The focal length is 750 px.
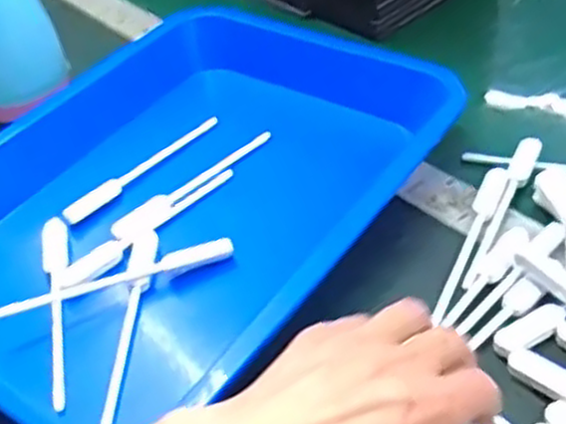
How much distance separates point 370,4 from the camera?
0.637 m

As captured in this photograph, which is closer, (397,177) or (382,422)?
(382,422)

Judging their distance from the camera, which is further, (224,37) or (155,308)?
(224,37)

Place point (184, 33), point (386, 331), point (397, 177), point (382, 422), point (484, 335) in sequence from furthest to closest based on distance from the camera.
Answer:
point (184, 33), point (397, 177), point (484, 335), point (386, 331), point (382, 422)

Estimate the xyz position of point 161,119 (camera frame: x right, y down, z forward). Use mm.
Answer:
(-98, -75, 603)

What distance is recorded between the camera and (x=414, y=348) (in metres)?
0.322

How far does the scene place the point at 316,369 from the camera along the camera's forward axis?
306mm

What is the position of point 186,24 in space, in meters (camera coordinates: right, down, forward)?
(-0.079, -0.154, 0.609)

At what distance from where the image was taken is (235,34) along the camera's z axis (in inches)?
24.01

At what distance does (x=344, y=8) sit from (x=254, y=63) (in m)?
0.117

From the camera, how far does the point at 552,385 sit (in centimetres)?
38.7

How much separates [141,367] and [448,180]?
0.242m

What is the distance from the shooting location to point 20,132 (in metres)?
0.529

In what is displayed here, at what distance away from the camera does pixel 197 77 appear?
2.036ft

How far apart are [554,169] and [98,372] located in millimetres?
322

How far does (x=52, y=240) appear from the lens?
48.4cm

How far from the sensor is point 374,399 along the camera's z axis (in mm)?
294

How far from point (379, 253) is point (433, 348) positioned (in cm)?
14.7

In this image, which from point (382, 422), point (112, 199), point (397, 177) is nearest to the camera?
point (382, 422)

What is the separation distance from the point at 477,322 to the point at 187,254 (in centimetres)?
17.6

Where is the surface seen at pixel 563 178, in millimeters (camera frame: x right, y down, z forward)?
(187, -22, 505)

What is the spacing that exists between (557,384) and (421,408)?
4.94 inches

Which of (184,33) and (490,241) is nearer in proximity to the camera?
(490,241)
